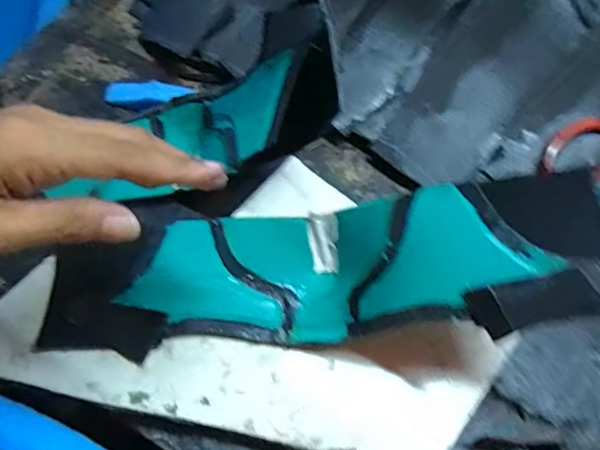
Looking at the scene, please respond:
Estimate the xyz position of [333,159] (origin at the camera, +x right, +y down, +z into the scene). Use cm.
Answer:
(3.0, -5.9, 47.0)

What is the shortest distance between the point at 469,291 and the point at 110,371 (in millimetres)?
238

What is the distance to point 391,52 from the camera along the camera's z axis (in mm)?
460

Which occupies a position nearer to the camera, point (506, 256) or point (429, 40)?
point (506, 256)

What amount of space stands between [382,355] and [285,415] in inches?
3.22

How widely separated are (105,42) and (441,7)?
0.32 m

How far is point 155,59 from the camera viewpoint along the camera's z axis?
0.50 meters

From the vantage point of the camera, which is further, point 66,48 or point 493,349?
point 66,48

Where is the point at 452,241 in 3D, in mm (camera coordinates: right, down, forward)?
(87, 10, 299)

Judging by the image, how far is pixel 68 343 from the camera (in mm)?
360

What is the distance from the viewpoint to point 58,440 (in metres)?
0.33

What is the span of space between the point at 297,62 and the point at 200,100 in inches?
5.39

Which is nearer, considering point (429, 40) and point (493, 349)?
point (493, 349)

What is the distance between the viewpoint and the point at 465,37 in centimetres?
42.7

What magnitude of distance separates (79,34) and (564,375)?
1.723 feet

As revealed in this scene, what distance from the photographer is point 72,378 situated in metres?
0.35

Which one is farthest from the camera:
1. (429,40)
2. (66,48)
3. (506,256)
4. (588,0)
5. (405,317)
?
(66,48)

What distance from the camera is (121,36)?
0.52m

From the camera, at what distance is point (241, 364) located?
35.8cm

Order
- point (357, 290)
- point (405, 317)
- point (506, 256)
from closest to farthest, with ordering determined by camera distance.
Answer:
point (506, 256) → point (405, 317) → point (357, 290)

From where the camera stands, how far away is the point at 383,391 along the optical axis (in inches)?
14.26

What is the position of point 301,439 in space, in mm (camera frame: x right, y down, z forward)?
(1, 138, 339)

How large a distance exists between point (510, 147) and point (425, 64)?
0.329ft
